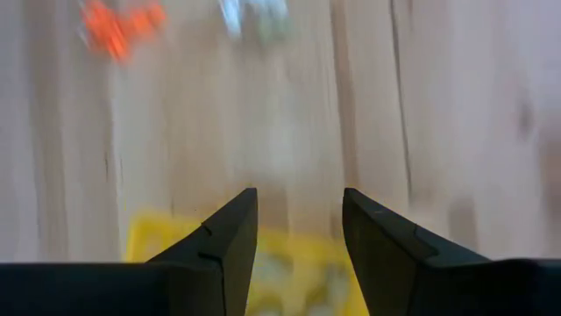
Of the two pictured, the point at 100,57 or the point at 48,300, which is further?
the point at 100,57

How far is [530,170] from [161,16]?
0.952 ft

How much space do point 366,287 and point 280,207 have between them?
5.04 inches

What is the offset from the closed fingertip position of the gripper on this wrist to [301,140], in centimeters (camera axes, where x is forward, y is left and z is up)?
(10.2, -0.6, 3.0)

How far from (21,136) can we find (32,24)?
94 millimetres

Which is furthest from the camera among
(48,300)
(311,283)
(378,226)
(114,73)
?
(114,73)

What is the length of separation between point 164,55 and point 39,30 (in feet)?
0.370

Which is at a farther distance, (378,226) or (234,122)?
(234,122)

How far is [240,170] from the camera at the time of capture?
0.215 metres

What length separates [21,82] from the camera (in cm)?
23.5

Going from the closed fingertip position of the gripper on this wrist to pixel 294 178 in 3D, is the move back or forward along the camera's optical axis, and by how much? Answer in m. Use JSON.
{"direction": "forward", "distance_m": 0.101}

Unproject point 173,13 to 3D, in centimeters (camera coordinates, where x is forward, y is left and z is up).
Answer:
(22.4, 8.2, 11.2)

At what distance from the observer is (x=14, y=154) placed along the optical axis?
0.234m

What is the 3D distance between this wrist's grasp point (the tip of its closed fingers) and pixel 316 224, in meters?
0.104

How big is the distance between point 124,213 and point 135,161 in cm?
4.2

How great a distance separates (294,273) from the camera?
0.668 feet

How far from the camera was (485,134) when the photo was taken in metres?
0.198

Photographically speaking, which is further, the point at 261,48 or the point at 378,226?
the point at 261,48

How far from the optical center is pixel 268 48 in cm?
21.5

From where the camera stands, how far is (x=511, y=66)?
197mm

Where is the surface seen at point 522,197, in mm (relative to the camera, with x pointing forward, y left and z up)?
(194, -168, -28)

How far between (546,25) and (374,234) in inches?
8.93

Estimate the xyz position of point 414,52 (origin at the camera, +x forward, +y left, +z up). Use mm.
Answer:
(204, -98, 75)

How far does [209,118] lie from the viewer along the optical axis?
21.8 centimetres

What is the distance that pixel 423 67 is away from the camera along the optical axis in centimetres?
20.3

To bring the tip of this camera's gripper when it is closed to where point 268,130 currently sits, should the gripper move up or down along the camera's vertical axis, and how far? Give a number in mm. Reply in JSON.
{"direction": "up", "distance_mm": 38}

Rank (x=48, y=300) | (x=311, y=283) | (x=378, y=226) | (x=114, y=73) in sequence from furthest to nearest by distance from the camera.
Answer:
(x=114, y=73)
(x=311, y=283)
(x=378, y=226)
(x=48, y=300)
